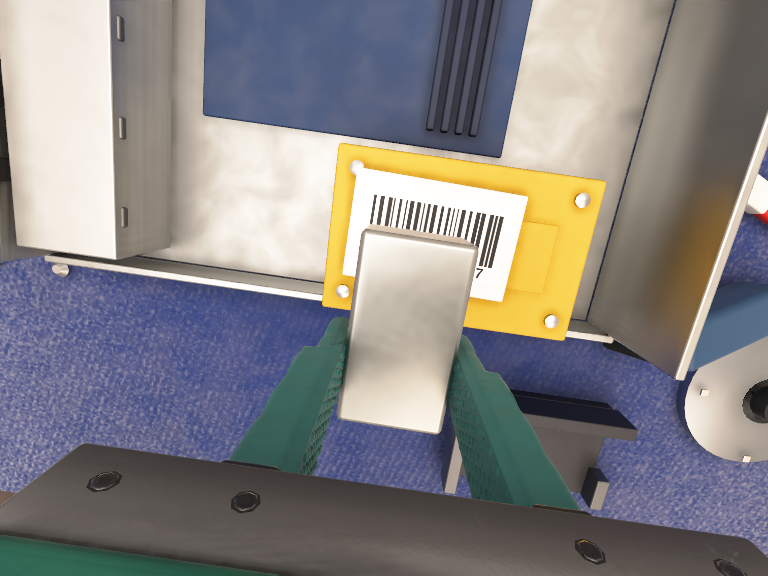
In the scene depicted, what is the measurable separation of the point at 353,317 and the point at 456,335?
4.5 centimetres

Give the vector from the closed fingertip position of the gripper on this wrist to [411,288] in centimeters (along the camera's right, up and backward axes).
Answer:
(0.4, 3.1, 4.3)

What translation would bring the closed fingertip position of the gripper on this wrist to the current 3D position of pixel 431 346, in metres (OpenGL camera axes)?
(0.014, 0.006, 0.038)

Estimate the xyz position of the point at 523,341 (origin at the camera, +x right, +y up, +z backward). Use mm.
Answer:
(163, -63, -449)

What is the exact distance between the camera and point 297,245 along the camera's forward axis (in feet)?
1.368

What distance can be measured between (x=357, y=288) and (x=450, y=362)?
53 mm

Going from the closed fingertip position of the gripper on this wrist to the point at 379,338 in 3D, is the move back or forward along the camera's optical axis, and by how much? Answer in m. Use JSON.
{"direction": "back", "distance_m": 0.038}

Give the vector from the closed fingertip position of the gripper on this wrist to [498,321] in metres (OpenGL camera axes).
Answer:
(0.094, 0.002, -0.134)

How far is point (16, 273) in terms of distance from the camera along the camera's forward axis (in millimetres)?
452

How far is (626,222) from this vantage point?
0.378 m

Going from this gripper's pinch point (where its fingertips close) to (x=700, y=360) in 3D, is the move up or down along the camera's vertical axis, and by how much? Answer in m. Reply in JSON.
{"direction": "down", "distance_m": 0.035}

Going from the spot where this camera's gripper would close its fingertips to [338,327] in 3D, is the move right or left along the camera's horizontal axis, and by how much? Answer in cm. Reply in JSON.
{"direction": "left", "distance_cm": 2.9}

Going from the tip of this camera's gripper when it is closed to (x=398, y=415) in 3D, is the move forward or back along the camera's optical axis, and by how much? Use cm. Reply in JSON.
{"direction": "back", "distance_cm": 3.0}

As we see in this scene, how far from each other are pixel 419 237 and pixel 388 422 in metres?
0.086

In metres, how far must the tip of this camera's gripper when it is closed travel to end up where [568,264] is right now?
0.198

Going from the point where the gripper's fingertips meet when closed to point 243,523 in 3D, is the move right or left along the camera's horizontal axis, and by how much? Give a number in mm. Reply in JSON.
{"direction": "left", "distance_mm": 29}

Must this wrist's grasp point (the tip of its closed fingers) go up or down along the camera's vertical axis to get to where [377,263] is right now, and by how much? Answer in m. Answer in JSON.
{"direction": "up", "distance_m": 0.042}

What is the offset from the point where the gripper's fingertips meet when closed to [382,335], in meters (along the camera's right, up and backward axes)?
(-0.008, 0.011, 0.038)

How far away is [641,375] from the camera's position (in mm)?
454

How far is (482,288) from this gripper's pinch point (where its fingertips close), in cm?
14.7
